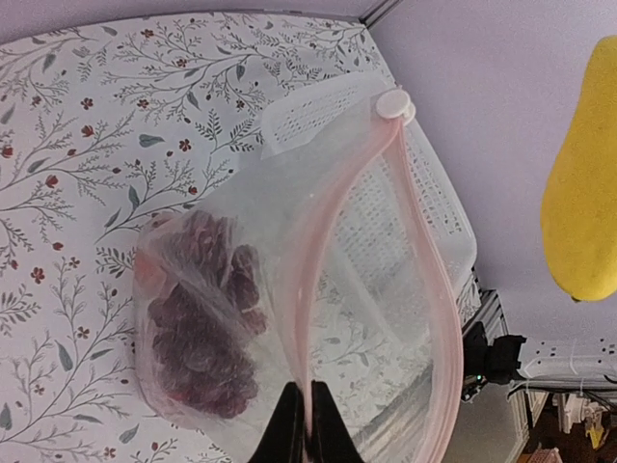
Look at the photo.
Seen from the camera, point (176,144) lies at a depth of 0.38 meters.
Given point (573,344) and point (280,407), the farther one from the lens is point (573,344).
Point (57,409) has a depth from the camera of 0.24 meters.
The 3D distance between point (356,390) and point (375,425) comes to 0.07 meters.
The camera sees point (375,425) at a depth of 0.42 meters.
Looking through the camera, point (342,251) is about 0.48 meters away.
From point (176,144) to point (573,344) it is 0.66 meters.
